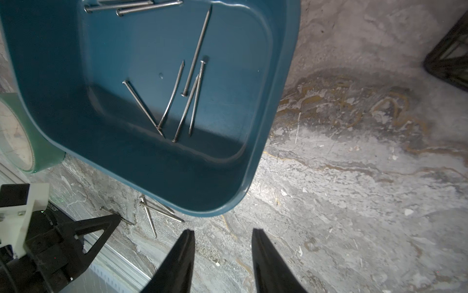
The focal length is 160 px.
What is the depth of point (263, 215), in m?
0.212
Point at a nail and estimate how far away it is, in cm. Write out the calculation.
Location: (189, 101)
Opposite edges: (174, 142), (198, 78)
Size in the image = √((198 − 174)² + (142 − 78)²) = 68 px
Physical size ≈ 7.9 cm
Distance from the camera = focal length × physical size ÷ size in the image = 160 × 7.9 ÷ 68 = 18.6 cm
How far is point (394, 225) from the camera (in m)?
0.166
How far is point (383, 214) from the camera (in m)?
0.166
